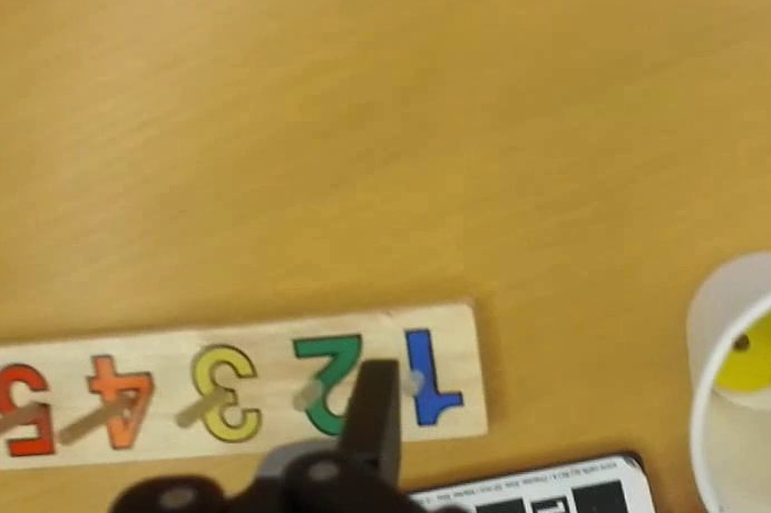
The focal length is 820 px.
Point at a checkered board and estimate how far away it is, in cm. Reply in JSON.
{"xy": [569, 510], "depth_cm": 32.8}
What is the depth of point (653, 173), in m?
0.305
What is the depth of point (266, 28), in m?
0.311
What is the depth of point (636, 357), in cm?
32.0
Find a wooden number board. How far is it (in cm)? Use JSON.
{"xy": [263, 359], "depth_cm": 32.5}
